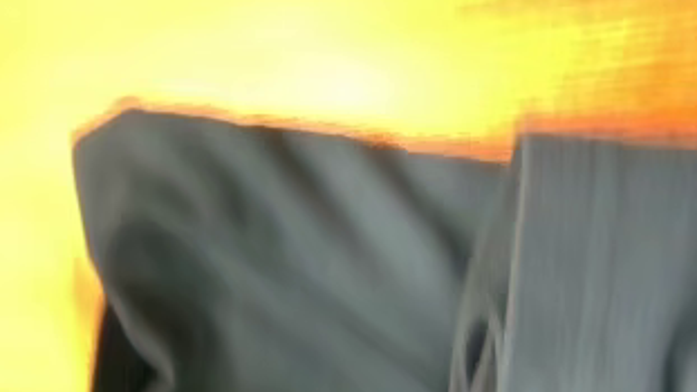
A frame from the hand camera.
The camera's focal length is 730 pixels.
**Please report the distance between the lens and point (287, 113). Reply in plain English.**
Measured from the camera, point (287, 113) is 11.6 in away.

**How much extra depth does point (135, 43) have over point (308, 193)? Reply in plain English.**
With point (308, 193) set to zero depth, point (135, 43) sits at 2.5 in.

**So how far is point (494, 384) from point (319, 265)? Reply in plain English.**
The real-world distance between point (494, 384) and point (319, 265) is approximately 3.3 in.

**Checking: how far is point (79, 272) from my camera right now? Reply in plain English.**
The photo places point (79, 272) at a depth of 13.7 in.

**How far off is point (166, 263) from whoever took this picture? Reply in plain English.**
The distance from the camera to point (166, 263) is 10.9 in.

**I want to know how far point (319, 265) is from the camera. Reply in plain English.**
Looking through the camera, point (319, 265) is about 10.9 in away.

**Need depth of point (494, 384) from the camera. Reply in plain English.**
Looking through the camera, point (494, 384) is about 8.8 in away.

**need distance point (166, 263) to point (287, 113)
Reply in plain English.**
The real-world distance between point (166, 263) and point (287, 113) is approximately 3.0 in.

